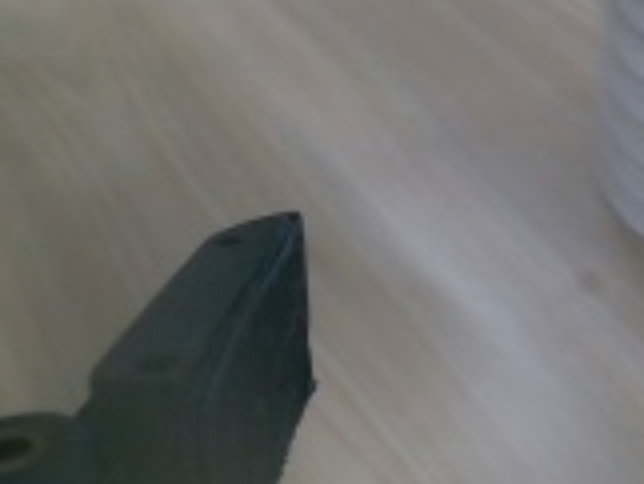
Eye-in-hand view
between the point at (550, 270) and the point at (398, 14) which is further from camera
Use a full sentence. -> Depth comparison of the point at (550, 270) and the point at (398, 14): the farther is the point at (398, 14).
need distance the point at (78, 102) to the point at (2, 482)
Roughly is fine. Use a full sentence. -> The distance separating the point at (78, 102) and the point at (2, 482) is roughly 25cm.
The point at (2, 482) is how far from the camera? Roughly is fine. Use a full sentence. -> The estimated depth of the point at (2, 482) from the camera is 7cm.
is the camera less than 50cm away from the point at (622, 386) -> yes
